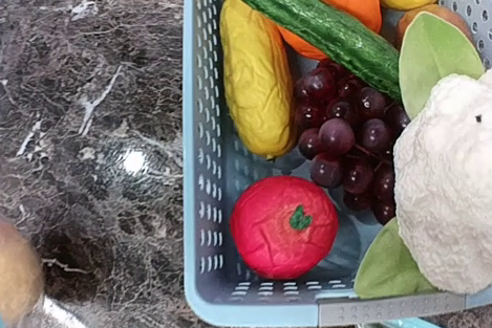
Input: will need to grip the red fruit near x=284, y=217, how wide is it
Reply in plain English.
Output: I'd estimate 56 millimeters.
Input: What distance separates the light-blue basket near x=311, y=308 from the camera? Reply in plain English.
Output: 157 millimeters, roughly.
